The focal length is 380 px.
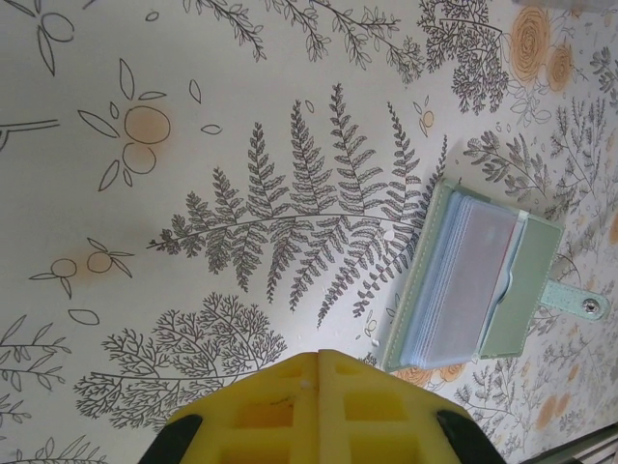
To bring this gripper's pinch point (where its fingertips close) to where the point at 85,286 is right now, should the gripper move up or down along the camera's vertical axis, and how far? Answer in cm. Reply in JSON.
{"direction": "up", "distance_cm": 1.8}

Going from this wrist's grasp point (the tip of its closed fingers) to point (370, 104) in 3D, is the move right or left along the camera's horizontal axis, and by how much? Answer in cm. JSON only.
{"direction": "right", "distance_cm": 2.2}

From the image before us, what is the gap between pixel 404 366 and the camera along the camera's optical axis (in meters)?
0.202

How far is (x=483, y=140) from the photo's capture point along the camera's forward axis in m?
0.207

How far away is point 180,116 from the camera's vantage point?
0.379 feet

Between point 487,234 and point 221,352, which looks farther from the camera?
point 487,234

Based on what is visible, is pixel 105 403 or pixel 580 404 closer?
pixel 105 403

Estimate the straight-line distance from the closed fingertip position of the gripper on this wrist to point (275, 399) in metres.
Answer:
0.024

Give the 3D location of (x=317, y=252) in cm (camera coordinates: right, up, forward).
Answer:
(0.2, -0.9, 16.0)

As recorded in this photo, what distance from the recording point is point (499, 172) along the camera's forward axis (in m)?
0.225

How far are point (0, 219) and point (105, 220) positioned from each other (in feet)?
0.080

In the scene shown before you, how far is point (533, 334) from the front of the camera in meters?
0.315

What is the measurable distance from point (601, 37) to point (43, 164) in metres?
0.332

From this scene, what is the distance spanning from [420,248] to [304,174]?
7.6 centimetres

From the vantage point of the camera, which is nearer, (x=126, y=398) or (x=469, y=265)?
(x=126, y=398)

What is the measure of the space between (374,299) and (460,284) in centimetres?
5.1

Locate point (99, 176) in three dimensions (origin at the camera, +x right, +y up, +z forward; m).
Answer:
(-0.061, 0.016, 0.107)

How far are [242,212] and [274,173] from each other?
0.73 inches

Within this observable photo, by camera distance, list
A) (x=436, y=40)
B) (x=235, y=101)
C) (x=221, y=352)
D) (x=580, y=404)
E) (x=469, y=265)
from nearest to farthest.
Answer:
(x=235, y=101)
(x=221, y=352)
(x=436, y=40)
(x=469, y=265)
(x=580, y=404)

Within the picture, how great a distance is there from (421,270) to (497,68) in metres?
0.116

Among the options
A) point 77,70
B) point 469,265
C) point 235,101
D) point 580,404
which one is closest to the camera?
point 77,70

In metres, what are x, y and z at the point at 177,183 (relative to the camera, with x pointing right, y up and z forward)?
(-0.043, 0.016, 0.120)

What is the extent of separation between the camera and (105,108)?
10.4 cm

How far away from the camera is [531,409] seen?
1.172ft

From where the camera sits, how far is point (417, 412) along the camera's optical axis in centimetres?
6.3

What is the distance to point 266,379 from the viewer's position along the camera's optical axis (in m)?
0.076

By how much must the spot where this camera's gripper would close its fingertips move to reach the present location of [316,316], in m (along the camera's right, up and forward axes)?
(0.000, -0.003, 0.075)
